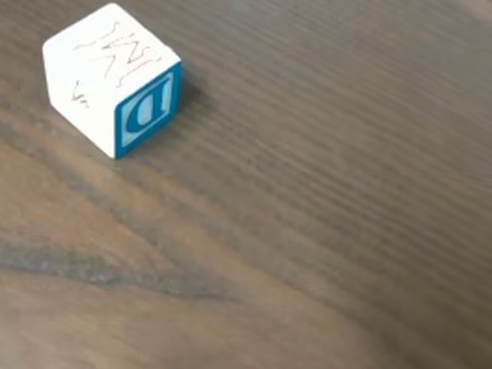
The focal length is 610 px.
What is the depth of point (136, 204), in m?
0.198
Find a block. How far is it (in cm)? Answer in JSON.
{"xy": [112, 69], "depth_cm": 17.7}
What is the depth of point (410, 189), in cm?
22.7
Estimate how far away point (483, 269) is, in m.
0.220
